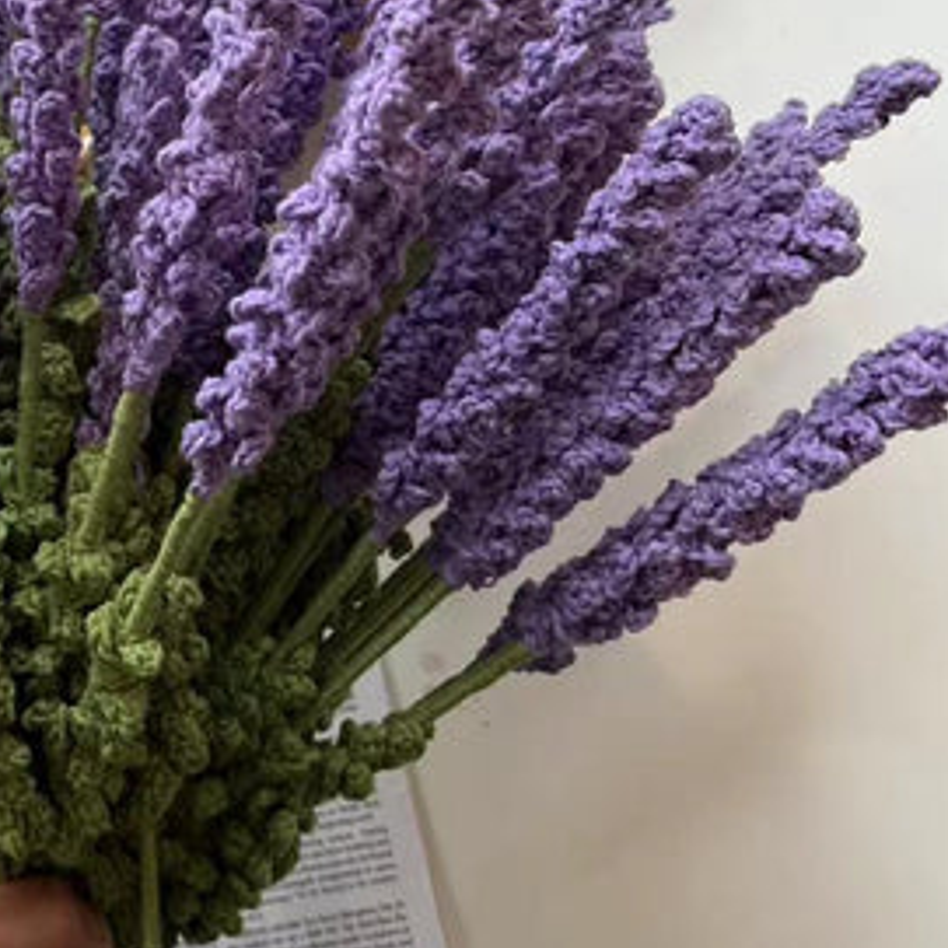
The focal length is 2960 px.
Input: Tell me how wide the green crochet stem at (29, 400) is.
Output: Approximately 6 millimetres
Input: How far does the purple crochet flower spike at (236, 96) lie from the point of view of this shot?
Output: Approximately 635 millimetres
